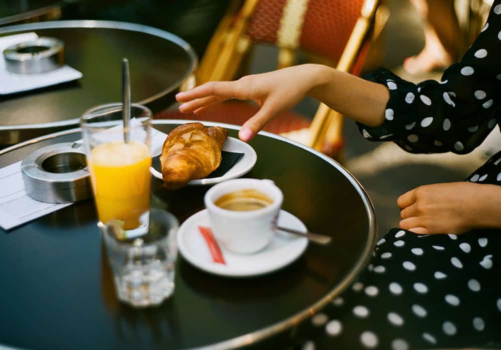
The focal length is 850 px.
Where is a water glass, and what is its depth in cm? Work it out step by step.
Location: (143, 260)
Edges: (137, 306), (152, 208)
Size in pixels = √((152 - 137)² + (306 - 208)²) = 99 px
Real size ≈ 9.1 cm
Distance from the camera = focal length × real size / size in pixels = 850 × 9.1 / 99 = 78.1 cm
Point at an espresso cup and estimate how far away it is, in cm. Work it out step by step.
Location: (244, 213)
Edges: (229, 249), (257, 179)
Size in pixels = √((257 - 229)² + (249 - 179)²) = 75 px
Real size ≈ 7.3 cm
Distance from the camera = focal length × real size / size in pixels = 850 × 7.3 / 75 = 82.7 cm
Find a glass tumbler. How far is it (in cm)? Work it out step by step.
Location: (119, 165)
Edges: (111, 104), (129, 237)
Size in pixels = √((129 - 111)² + (237 - 104)²) = 134 px
Real size ≈ 13.8 cm
Distance from the camera = focal length × real size / size in pixels = 850 × 13.8 / 134 = 87.5 cm
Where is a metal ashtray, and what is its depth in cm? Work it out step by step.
Location: (57, 174)
Edges: (21, 172), (88, 174)
Size in pixels = √((88 - 21)² + (174 - 172)²) = 67 px
Real size ≈ 7.5 cm
Distance from the camera = focal length × real size / size in pixels = 850 × 7.5 / 67 = 95.1 cm
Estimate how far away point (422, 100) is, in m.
1.106
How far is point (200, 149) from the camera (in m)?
0.989
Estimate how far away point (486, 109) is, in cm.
110.7
